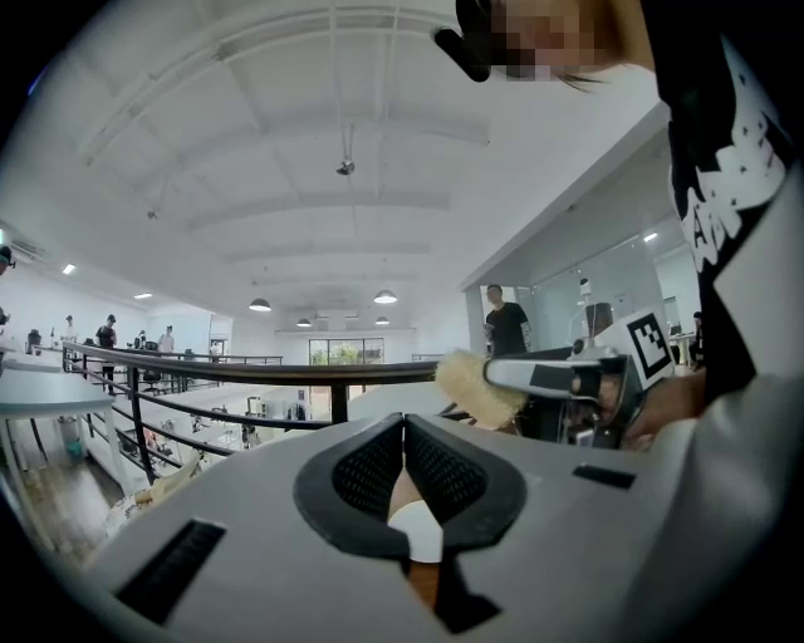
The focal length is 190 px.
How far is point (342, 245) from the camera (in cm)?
405.9
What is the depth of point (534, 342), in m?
3.504
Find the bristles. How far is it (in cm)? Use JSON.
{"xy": [472, 384], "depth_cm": 16.8}
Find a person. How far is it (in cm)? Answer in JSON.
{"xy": [508, 319], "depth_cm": 203.1}
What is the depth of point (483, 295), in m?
3.645
